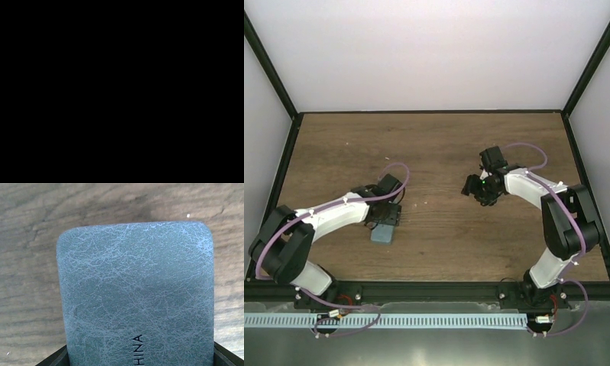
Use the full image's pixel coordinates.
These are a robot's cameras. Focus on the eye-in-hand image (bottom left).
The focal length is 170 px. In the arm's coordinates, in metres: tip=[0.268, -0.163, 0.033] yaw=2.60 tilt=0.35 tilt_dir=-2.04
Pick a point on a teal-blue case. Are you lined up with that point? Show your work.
Teal-blue case: pixel (137, 309)
Going straight down, the gripper lands at: (142, 351)
Offset right in the picture ≈ 0.000 m
Offset up in the picture ≈ 0.028 m
Picture right, in the arm's axes = (cos(yaw), sin(yaw)) = (cos(2.60), sin(2.60)) = (-0.857, 0.516)
Picture up, in the arm's axes = (-sin(yaw), cos(yaw)) = (-0.516, -0.857)
Move = offset right × picture right + offset up × picture up = 0.000 × (-0.857, 0.516) + 0.028 × (-0.516, -0.857) = (-0.014, -0.024) m
New position = tip + move = (0.268, -0.163) + (-0.014, -0.024) = (0.254, -0.187) m
Length of the move = √((-0.014)² + (-0.024)²) = 0.028 m
Lined up (within 0.02 m)? 0.028 ≥ 0.02, so no
